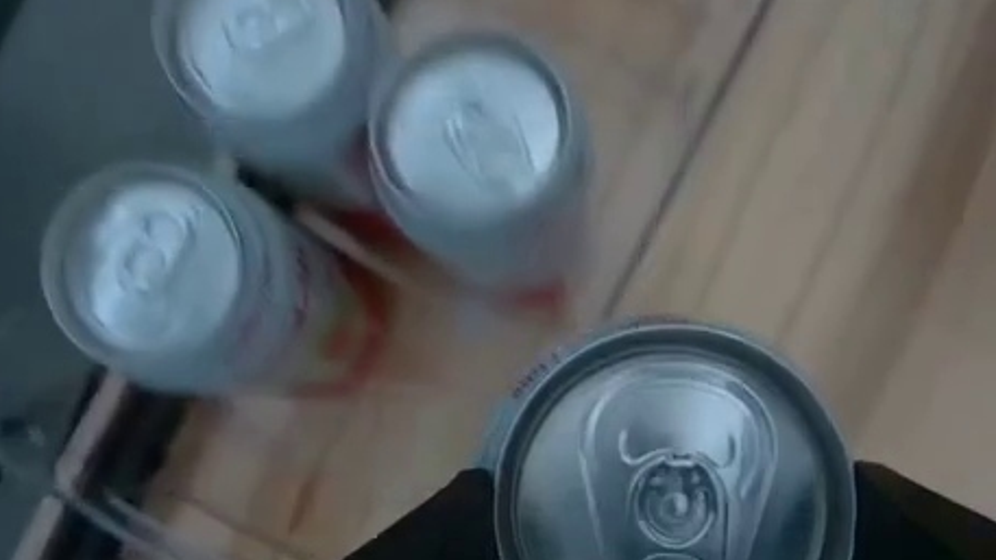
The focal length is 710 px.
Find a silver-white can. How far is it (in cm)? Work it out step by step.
Position in the image: (205, 299)
Opposite edges: (165, 388), (249, 192)
Size in the image = √((249 − 165)² + (388 − 192)²) = 213 px
True size ≈ 5.9 cm
Depth = focal length × true size ÷ size in the image = 710 × 5.9 ÷ 213 = 19.7 cm
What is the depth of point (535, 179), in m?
0.186
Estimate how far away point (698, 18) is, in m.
0.316
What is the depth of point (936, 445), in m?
0.302
